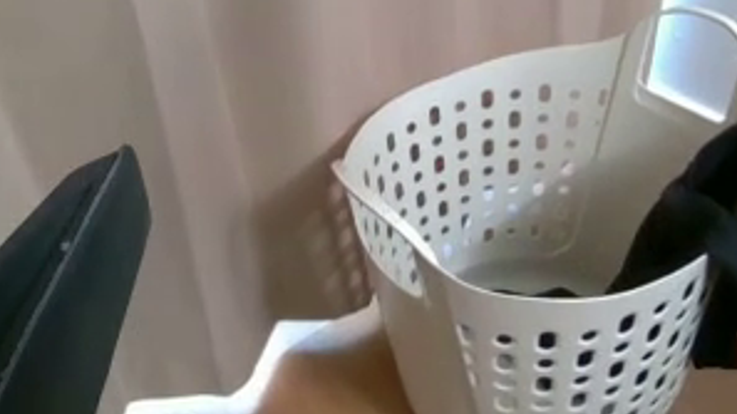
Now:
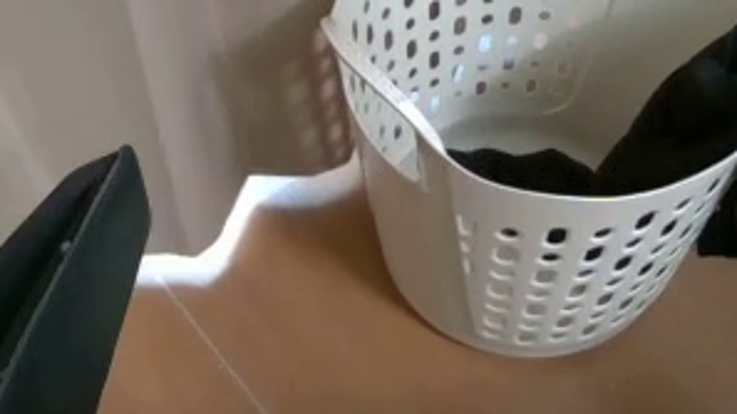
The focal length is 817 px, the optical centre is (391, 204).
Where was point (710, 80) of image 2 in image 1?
[679, 201]
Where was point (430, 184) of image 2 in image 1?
[431, 297]
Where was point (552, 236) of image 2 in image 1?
[543, 341]
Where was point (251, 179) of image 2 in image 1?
[281, 325]
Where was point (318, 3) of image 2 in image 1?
[332, 159]
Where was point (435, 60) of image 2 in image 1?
[444, 209]
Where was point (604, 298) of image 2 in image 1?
[606, 409]
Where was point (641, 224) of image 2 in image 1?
[624, 326]
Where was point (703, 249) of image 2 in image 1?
[698, 361]
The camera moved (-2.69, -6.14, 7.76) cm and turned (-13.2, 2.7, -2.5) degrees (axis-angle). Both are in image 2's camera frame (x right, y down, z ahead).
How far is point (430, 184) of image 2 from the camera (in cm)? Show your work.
Same point in image 1: (431, 297)
Lens distortion: small
Without the rotation = (431, 297) rotated by (13.2, -2.7, 2.5) degrees = (392, 109)
Disparity in y = 109 - 184 = -75 px
Pixels from centre = 109 - 204 = -95 px
Depth = (focal length * move down - pixels from centre * move ahead) / disparity = (817 * (-6.14) - (-95) * 7.76) / (-75) = (-5016.38 - (-737.2)) / (-75) = -4279.18 / (-75) = 57.1 cm
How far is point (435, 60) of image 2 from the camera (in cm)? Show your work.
Same point in image 1: (444, 209)
Lens distortion: small
Without the rotation = (444, 209) rotated by (13.2, -2.7, 2.5) degrees = (410, 19)
Disparity in y = 19 - 60 = -41 px
Pixels from centre = 19 - 204 = -185 px
Depth = (focal length * move down - pixels from centre * move ahead) / disparity = (817 * (-6.14) - (-185) * 7.76) / (-41) = (-5016.38 - (-1435.6)) / (-41) = -3580.78 / (-41) = 87.3 cm
